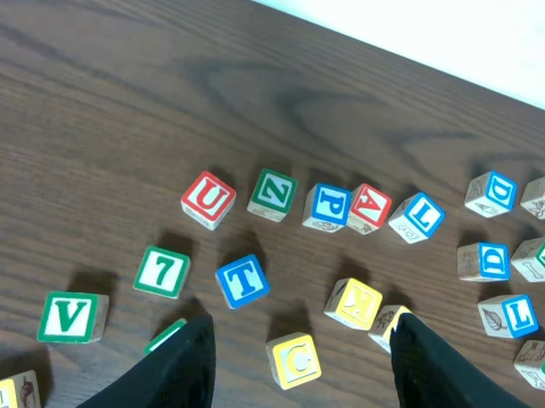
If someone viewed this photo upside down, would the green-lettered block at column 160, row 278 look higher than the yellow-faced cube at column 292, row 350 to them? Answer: No.
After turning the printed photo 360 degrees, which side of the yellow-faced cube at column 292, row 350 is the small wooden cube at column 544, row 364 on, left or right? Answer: Right.
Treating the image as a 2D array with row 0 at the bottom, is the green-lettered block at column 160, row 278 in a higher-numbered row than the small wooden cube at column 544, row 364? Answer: Yes.
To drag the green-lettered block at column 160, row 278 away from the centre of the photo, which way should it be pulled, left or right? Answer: Left.
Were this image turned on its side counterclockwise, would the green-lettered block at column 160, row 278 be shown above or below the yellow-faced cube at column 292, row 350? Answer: Below.
